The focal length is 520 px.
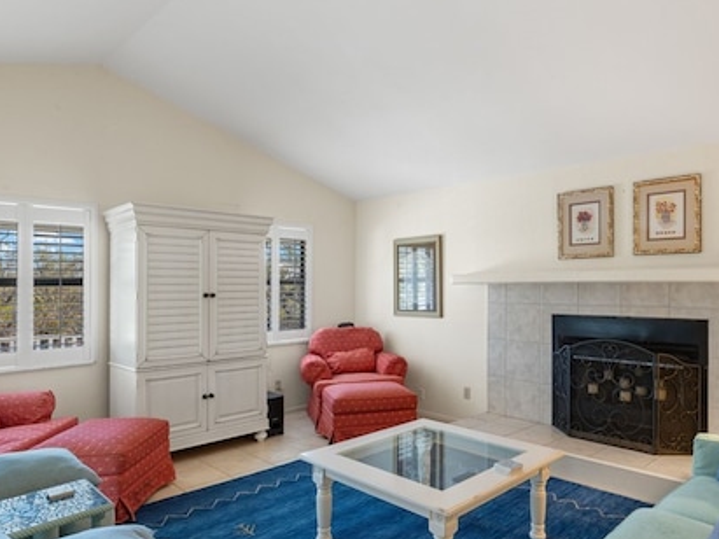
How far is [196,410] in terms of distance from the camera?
416cm

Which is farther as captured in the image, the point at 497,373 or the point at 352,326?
the point at 352,326

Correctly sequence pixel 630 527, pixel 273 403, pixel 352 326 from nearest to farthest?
pixel 630 527 → pixel 273 403 → pixel 352 326

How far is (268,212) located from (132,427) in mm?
2601

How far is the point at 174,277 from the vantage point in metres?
4.14

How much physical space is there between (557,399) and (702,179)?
1919 millimetres

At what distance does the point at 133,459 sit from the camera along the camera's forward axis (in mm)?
3127

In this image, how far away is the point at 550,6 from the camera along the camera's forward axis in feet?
8.50

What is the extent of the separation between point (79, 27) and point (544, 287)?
12.4 ft

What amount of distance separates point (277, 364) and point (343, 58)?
3.08 metres

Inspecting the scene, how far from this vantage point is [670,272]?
3.18 m

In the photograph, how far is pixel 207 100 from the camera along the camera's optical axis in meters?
4.54

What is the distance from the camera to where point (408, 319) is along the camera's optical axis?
17.5 ft

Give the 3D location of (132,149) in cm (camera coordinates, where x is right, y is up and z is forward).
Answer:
(-189, 100, 455)

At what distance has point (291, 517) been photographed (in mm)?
3002

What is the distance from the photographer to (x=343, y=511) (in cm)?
305

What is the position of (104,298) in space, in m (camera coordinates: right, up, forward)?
(-2.05, -0.24, 4.38)

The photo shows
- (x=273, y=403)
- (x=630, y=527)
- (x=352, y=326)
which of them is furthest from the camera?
(x=352, y=326)

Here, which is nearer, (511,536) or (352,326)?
(511,536)

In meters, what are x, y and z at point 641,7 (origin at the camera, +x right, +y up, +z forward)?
(1.36, 1.26, 2.44)

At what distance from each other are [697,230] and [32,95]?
16.0 ft

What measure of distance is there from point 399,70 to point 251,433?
3.11 m

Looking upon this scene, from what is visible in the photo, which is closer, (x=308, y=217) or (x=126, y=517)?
(x=126, y=517)
